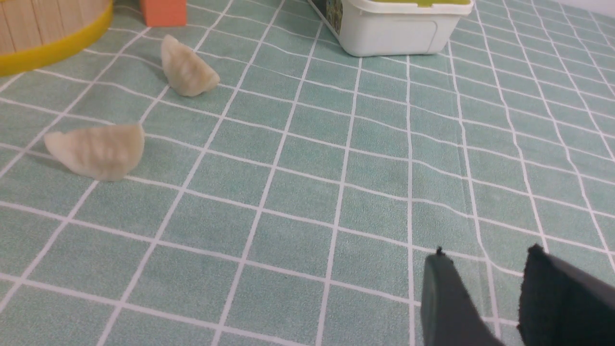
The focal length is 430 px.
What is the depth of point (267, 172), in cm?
29.5
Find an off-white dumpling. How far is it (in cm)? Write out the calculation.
Pixel: (99, 152)
Edge pixels: (57, 159), (143, 150)
Span in the image = √((143 − 57)² + (159 − 150)²) = 86 px
Actual span ≈ 5.2 cm
Depth = focal length × actual span / span in the image = 430 × 5.2 / 86 = 26.0 cm
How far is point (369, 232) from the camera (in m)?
0.275
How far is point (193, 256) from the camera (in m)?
0.237
